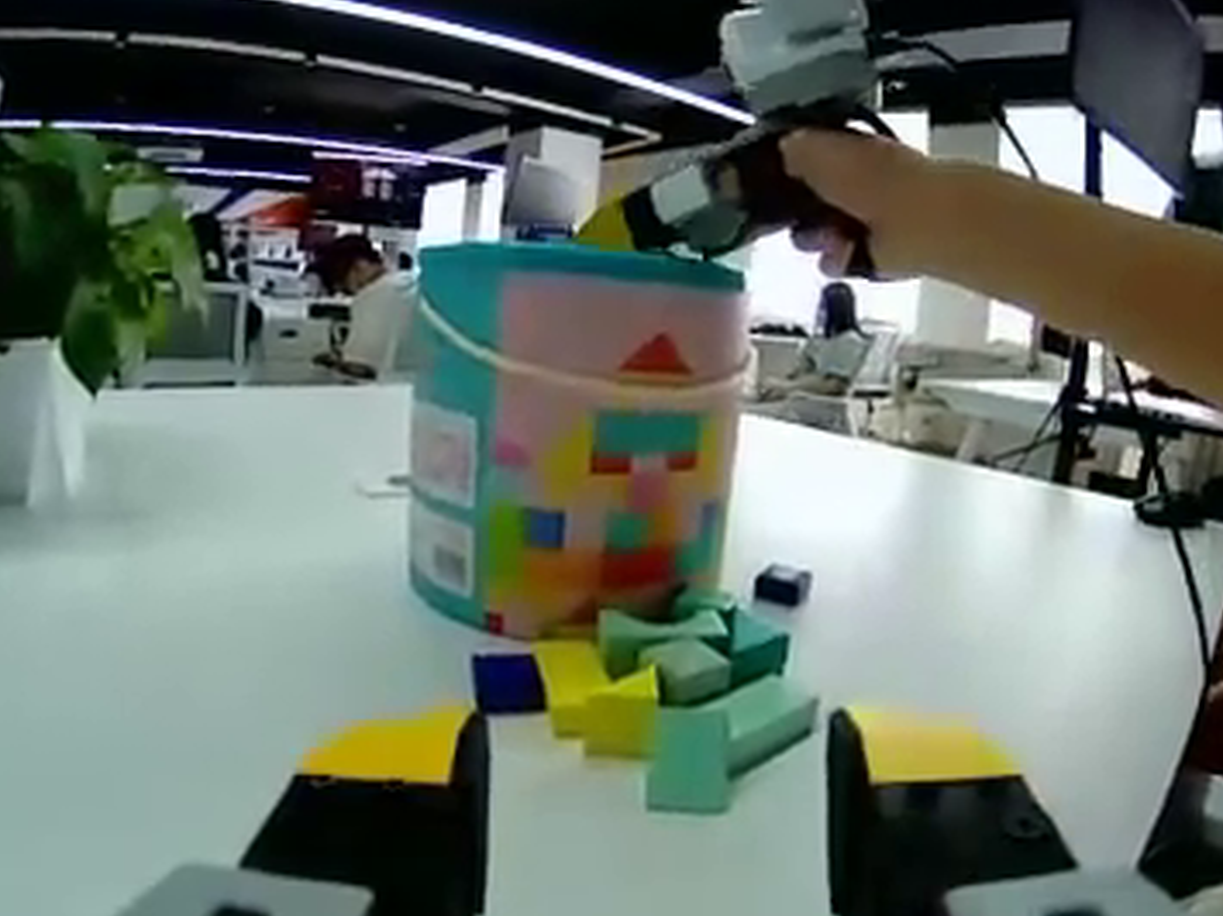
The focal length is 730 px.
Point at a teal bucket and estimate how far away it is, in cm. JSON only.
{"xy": [580, 432], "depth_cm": 34.7}
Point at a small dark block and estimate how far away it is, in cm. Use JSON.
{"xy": [780, 587], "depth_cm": 44.0}
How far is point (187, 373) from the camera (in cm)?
237.0
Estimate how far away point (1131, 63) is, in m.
0.845
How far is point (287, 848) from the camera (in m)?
0.067
